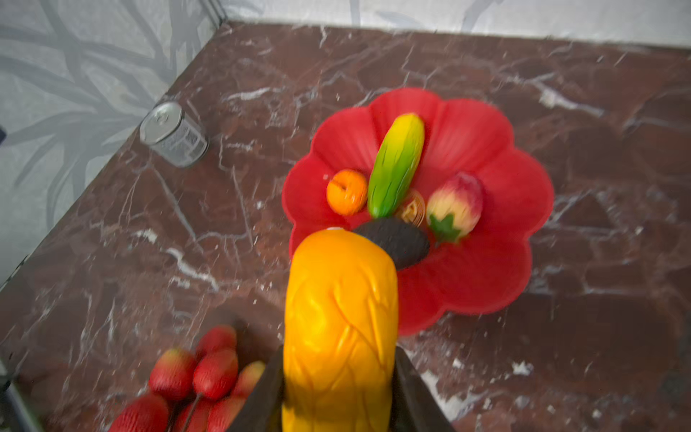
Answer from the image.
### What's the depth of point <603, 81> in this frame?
29.2 centimeters

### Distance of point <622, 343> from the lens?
20.1 centimeters

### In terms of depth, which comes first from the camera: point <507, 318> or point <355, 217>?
point <507, 318>

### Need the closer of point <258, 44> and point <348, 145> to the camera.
point <348, 145>

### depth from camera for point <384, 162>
26.3 centimeters

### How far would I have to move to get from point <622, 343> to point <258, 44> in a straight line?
66.7 centimeters

